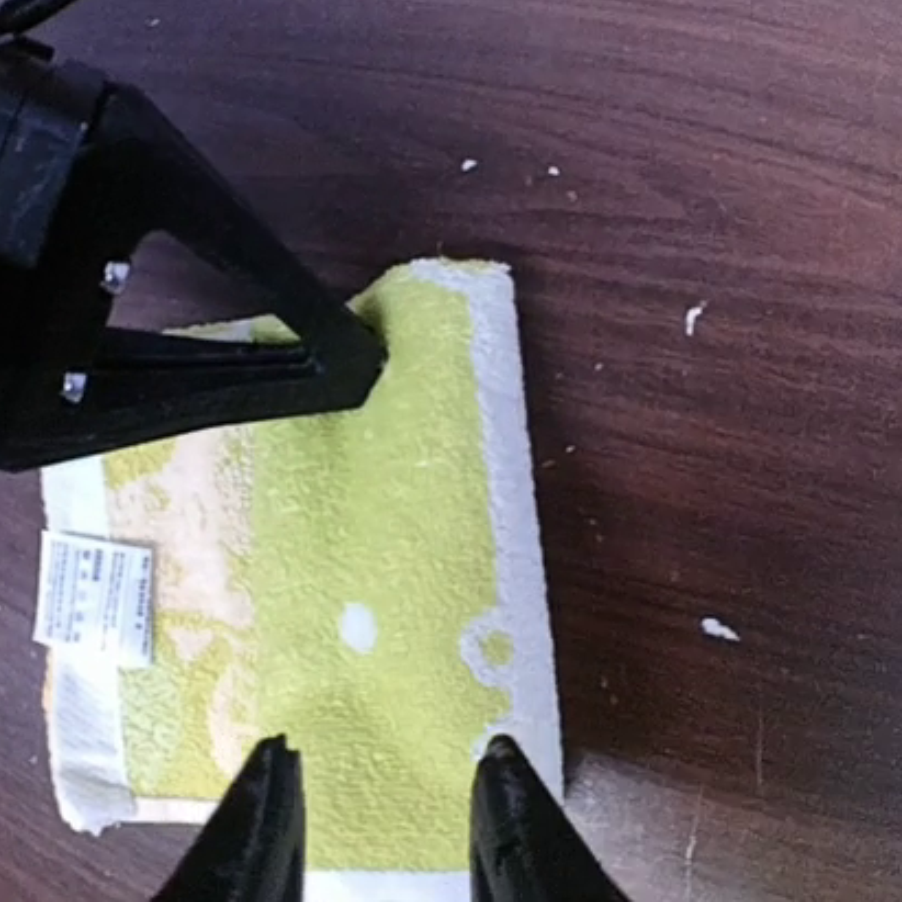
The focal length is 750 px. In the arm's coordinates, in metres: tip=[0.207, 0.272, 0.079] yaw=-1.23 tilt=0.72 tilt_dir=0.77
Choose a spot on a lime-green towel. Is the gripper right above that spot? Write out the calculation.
Lime-green towel: pixel (365, 573)
Going straight down, the gripper lands at: (456, 712)
Gap right in the picture ~ -0.019 m
Gap up in the picture ~ 0.026 m
Picture right, in the arm's axes = (cos(yaw), sin(yaw)) = (cos(-1.23), sin(-1.23)) = (0.334, -0.942)
Picture up, in the arm's axes = (-sin(yaw), cos(yaw)) = (0.942, 0.334)
Move = gap right * picture right + gap up * picture up = -0.019 * (0.334, -0.942) + 0.026 * (0.942, 0.334) = (0.018, 0.027) m
Goal = tip + move = (0.207, 0.272) + (0.018, 0.027) = (0.225, 0.299) m
Length of the move = sqrt(0.018**2 + 0.027**2) = 0.032 m
Lined up (within 0.02 m)? 0.032 >= 0.02, so no
